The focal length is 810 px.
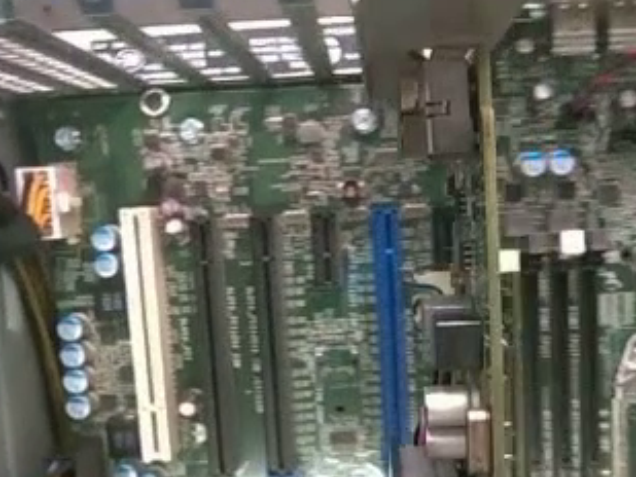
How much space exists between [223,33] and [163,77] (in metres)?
0.062

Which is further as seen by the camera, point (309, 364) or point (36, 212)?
point (309, 364)

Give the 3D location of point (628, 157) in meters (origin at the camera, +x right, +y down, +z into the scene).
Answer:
(0.106, -0.028, 0.271)

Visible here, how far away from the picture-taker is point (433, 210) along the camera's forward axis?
276 mm

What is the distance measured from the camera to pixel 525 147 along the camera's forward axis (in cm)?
27.4

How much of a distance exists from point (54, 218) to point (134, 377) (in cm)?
6.1

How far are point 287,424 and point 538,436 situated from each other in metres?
0.088

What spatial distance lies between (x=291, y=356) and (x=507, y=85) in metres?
0.118

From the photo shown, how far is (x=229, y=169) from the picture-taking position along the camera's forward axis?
281 millimetres

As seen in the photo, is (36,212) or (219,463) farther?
(219,463)

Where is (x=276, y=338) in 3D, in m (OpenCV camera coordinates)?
(-0.014, 0.035, 0.280)

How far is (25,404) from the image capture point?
0.275 m

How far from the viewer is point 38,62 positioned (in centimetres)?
22.3

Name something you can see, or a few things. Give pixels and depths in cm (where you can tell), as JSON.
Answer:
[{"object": "green motherboard", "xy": [295, 381], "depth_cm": 28.2}, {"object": "gpu", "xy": [451, 358]}]

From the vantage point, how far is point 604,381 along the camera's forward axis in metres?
0.274

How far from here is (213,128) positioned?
0.924 ft

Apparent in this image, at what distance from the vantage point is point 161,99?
0.282 metres
